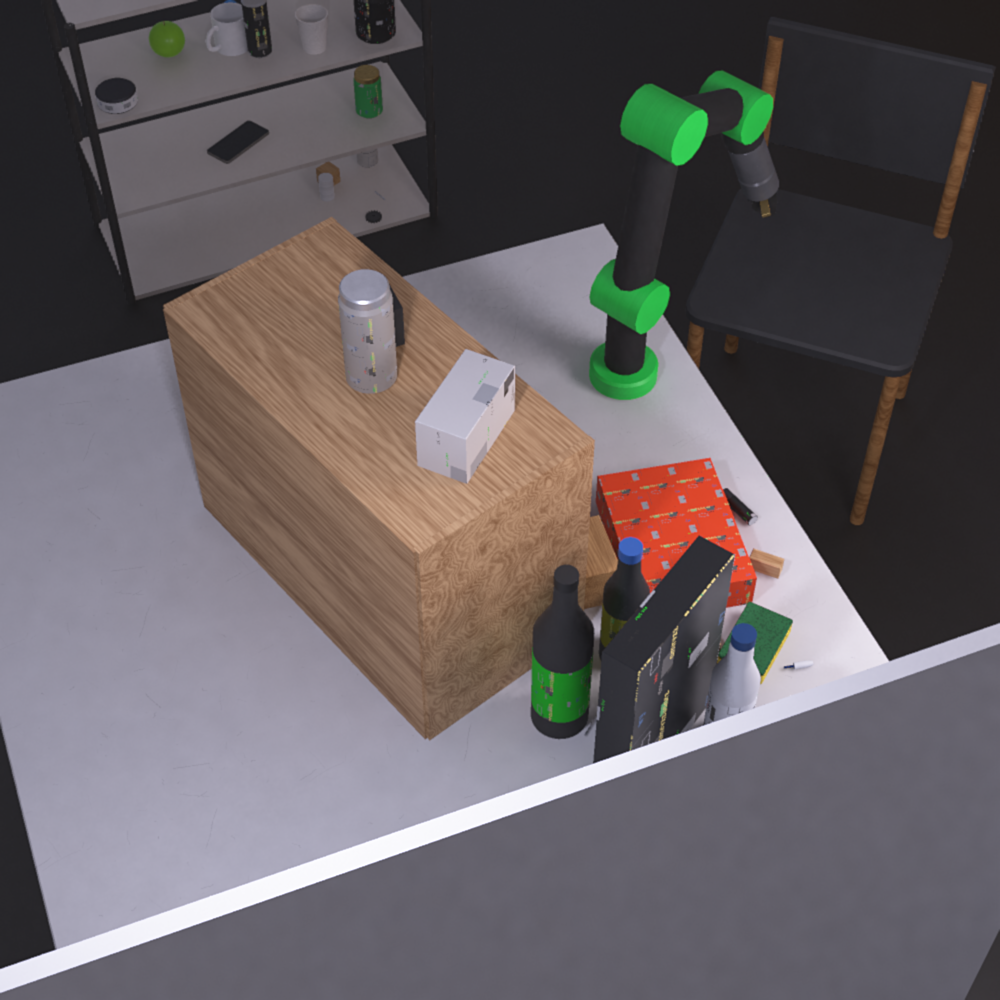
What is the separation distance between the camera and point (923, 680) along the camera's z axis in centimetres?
161.3

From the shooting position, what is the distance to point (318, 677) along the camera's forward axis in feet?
7.48

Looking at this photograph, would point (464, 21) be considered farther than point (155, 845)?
Yes

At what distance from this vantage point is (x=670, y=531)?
93.03 inches

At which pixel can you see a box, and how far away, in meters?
(465, 416), 1.944 meters

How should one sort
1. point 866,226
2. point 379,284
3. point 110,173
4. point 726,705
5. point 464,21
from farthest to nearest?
point 464,21, point 110,173, point 866,226, point 726,705, point 379,284

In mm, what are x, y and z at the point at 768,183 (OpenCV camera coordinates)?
(415, -489, 2646)

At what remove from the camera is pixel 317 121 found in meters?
3.94

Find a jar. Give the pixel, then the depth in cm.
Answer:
(367, 331), 198.6 cm

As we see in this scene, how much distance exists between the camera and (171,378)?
2.63 metres

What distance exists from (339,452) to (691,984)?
737 millimetres

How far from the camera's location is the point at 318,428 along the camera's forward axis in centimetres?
203.7

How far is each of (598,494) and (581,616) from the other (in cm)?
40.7

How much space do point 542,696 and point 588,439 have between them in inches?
13.73

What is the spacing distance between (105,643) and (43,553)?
19.0cm

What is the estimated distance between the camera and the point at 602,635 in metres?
2.25

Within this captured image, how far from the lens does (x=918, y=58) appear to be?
3116mm

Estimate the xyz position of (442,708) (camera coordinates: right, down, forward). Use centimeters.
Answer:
(-7.3, 26.6, 218.4)

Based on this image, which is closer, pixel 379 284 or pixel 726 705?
pixel 379 284
